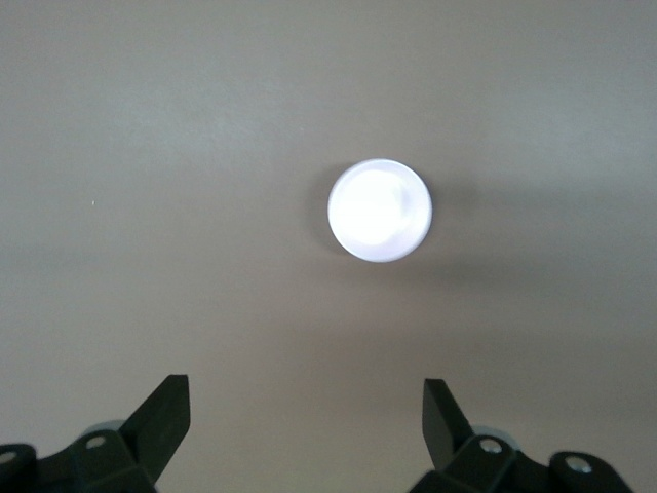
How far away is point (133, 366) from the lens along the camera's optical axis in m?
0.571

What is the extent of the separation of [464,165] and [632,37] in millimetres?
237

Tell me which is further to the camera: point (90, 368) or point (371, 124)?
point (90, 368)

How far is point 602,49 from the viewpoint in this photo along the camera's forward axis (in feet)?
1.533

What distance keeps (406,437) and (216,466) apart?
295 mm

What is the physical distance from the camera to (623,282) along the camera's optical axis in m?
0.532

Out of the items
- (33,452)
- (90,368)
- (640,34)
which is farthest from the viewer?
(90,368)

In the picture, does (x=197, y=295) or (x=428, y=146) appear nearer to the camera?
(x=428, y=146)

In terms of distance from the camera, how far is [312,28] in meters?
0.466

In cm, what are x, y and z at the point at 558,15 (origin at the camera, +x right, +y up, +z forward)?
(26.5, 27.4, 45.9)

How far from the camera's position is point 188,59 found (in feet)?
1.560

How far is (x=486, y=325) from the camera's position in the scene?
549 mm

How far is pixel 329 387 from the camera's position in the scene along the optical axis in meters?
0.574

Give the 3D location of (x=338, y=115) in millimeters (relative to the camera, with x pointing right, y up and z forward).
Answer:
(8, 167, 489)

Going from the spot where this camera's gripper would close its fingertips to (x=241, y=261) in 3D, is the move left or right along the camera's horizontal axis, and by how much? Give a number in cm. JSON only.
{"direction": "left", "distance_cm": 11.0}

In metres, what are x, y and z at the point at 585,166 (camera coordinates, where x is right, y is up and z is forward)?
(0.321, 0.106, 0.498)

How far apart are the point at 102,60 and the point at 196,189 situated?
187 mm

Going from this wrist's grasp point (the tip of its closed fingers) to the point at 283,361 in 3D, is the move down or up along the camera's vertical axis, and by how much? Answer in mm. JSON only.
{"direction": "down", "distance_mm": 94}

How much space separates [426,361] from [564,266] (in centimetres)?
22.5

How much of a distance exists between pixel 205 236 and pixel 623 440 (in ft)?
2.202

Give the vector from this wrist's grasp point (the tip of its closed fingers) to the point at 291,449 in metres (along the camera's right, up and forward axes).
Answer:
(-0.051, -0.238, 0.435)

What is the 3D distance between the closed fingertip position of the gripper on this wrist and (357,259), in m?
0.374

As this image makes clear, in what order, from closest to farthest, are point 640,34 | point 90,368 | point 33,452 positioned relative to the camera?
point 33,452, point 640,34, point 90,368

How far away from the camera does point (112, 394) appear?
582 millimetres

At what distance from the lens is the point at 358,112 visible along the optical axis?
19.22 inches

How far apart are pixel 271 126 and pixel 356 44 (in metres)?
0.140

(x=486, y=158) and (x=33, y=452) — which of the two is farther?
(x=486, y=158)
